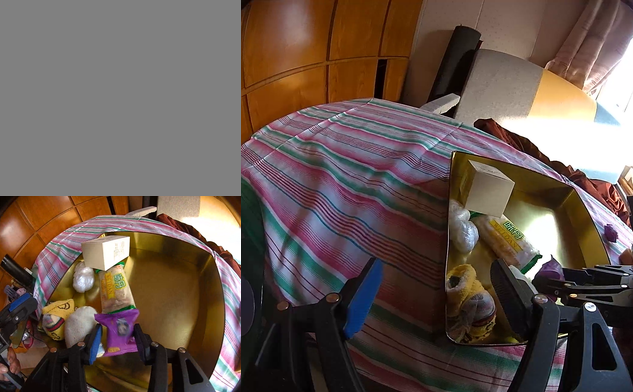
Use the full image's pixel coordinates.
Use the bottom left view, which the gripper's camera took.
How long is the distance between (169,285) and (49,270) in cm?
35.8

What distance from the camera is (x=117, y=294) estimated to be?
0.472ft

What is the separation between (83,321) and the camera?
111mm

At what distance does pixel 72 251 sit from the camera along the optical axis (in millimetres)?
296

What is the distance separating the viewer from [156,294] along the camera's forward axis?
15.9 centimetres

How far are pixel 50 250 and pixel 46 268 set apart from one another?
177 mm

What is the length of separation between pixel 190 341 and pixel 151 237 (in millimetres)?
220

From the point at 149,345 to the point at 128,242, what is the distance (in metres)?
0.195

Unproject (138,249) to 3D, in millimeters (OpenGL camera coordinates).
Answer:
(45, 115, -223)

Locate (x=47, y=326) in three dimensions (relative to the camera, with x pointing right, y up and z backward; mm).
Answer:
(-113, -49, -108)

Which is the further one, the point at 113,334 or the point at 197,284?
the point at 197,284

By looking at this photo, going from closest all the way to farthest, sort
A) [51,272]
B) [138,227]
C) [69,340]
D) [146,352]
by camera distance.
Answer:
[146,352], [69,340], [51,272], [138,227]

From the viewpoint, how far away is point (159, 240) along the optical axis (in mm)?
177

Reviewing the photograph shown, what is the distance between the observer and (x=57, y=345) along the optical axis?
0.378 ft

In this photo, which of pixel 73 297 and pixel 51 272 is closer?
pixel 73 297

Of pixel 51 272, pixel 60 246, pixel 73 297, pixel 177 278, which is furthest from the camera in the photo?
pixel 60 246

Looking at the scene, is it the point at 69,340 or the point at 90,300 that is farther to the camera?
the point at 90,300

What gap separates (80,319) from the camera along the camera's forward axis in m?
0.112

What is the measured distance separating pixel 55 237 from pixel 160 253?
712 millimetres

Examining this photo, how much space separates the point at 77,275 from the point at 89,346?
0.447 feet

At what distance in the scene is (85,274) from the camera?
17.1cm

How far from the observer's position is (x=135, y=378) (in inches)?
3.90

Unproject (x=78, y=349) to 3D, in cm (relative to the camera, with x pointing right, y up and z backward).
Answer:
(-3.4, -4.5, -6.2)
